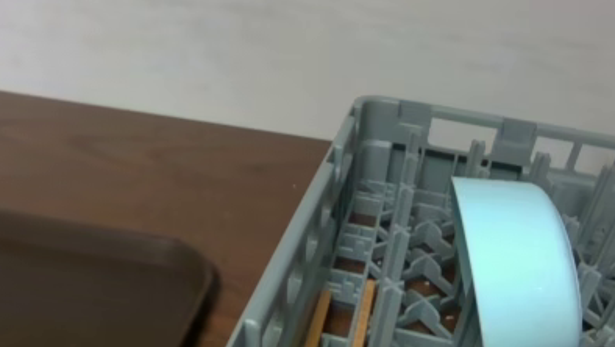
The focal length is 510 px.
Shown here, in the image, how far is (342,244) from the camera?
1.335 ft

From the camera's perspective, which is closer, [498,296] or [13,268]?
[498,296]

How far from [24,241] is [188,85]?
0.29 meters

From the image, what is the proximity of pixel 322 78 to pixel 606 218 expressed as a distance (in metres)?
0.33

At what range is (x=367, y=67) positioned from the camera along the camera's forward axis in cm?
57.4

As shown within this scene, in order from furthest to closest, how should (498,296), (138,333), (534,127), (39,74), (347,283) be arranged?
(39,74) → (534,127) → (347,283) → (138,333) → (498,296)

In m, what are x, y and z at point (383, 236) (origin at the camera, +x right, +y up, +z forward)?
(0.064, -0.053, 0.421)

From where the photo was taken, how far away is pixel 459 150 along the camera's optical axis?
18.68 inches

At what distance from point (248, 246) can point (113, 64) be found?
1.113ft

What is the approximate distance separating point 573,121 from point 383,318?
16.82 inches

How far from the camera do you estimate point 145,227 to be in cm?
42.5

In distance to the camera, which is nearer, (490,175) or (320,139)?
(490,175)

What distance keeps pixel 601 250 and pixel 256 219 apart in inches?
11.25

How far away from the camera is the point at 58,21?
61.4 cm

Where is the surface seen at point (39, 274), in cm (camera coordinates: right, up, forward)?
(-18.9, -7.2, 36.0)

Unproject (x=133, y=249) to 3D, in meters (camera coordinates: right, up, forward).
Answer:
(-0.134, -0.059, 0.392)

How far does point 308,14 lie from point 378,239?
273 mm

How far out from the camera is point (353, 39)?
56.4 centimetres

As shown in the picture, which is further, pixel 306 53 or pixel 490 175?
pixel 306 53

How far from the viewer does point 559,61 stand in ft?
1.76

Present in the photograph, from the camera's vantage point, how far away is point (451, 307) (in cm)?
35.6

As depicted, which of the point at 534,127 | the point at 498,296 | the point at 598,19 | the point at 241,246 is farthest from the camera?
the point at 598,19

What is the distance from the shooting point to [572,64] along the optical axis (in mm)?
536
